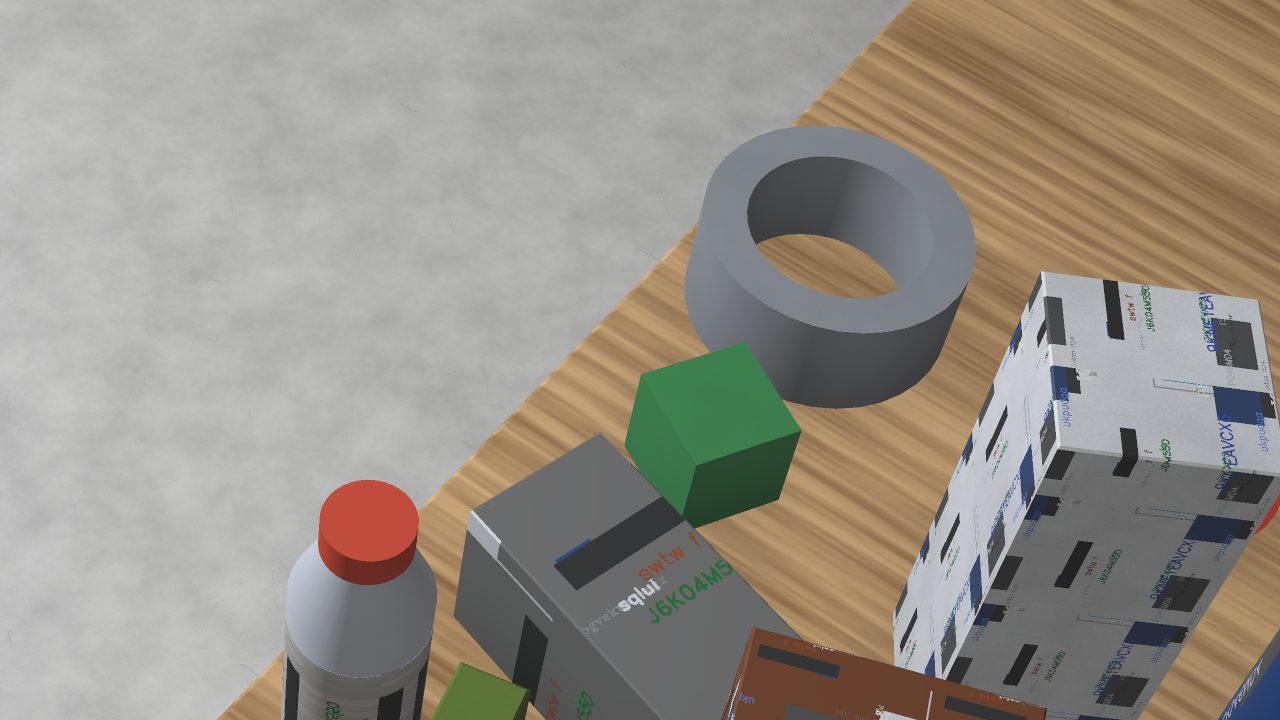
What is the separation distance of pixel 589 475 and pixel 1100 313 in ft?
0.632

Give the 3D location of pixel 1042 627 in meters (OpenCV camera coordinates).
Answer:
(0.129, 0.086, 0.730)

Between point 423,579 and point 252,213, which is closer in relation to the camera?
point 423,579

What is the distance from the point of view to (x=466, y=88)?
2.144m

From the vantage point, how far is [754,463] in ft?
2.779

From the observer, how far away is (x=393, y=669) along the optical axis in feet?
2.352

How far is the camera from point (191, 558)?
69.95 inches

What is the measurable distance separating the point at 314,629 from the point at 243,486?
1143 mm

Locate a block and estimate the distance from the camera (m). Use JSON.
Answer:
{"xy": [712, 435], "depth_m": 0.837}

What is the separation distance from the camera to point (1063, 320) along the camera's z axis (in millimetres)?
688

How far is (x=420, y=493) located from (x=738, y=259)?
3.258 ft

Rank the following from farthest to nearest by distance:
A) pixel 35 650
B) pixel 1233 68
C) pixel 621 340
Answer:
pixel 35 650 > pixel 1233 68 > pixel 621 340

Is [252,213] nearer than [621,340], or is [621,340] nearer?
[621,340]

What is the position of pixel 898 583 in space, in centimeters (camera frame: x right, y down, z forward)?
(9.8, 8.5, 86.3)

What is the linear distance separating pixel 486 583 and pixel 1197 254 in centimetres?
38.3

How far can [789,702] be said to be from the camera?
2.054 ft

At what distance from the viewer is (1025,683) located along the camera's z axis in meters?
0.757

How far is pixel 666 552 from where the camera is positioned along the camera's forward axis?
0.773 metres
